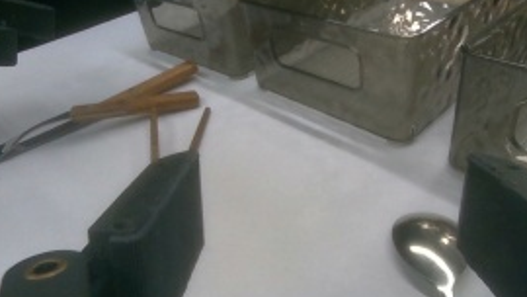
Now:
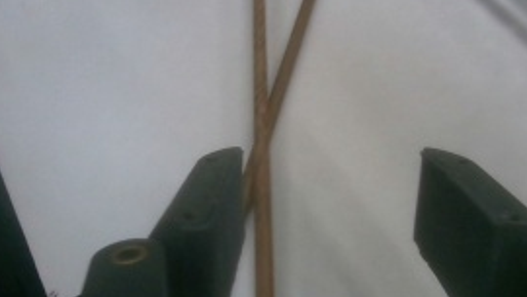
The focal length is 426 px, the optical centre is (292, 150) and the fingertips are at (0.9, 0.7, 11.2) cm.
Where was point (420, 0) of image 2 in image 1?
[265, 138]
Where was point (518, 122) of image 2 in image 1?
[336, 186]
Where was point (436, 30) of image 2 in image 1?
[276, 151]
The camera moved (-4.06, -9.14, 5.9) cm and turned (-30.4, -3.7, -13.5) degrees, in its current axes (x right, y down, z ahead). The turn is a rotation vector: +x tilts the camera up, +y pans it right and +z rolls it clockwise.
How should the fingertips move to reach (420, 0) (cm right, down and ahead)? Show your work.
Same point in image 1: (265, 138)
Lens distortion: small
Corrected for the turn = (265, 138) rotated by (30.4, 3.7, 13.5) degrees = (325, -118)
Shift in y = -118 - 0 = -118 px
Pixels from centre = -118 - 150 = -268 px
Depth = (focal length * move down - pixels from centre * move ahead) / shift = (426 * (-9.14) - (-268) * 5.9) / (-118) = (-3893.64 - (-1581.2)) / (-118) = -2312.44 / (-118) = 19.6 cm
Right of the camera = (x - centre x) * depth / focal length = (420 - 292) * 19.6 / 426 = 5.9 cm
Down from the camera = (y - centre y) * depth / focal length = (0 - 150) * 19.6 / 426 = -6.9 cm
From the fingertips = (right, down, depth) - fingertips = (5.9, -6.9, 19.6) - (0.9, 0.7, 11.2) = (5.0, -7.6, 8.4) cm
Between the fingers? no
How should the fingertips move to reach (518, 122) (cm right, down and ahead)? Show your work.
Same point in image 1: (336, 186)
Lens distortion: small
Corrected for the turn = (336, 186) rotated by (30.4, 3.7, 13.5) degrees = (388, -38)
Shift in y = -38 - 122 = -160 px
Pixels from centre = -38 - 150 = -188 px
Depth = (focal length * move down - pixels from centre * move ahead) / shift = (426 * (-9.14) - (-188) * 5.9) / (-160) = (-3893.64 - (-1109.2)) / (-160) = -2784.44 / (-160) = 17.4 cm
Right of the camera = (x - centre x) * depth / focal length = (518 - 292) * 17.4 / 426 = 9.2 cm
Down from the camera = (y - centre y) * depth / focal length = (122 - 150) * 17.4 / 426 = -1.1 cm
From the fingertips = (right, down, depth) - fingertips = (9.2, -1.1, 17.4) - (0.9, 0.7, 11.2) = (8.3, -1.8, 6.2) cm
Between the fingers? no
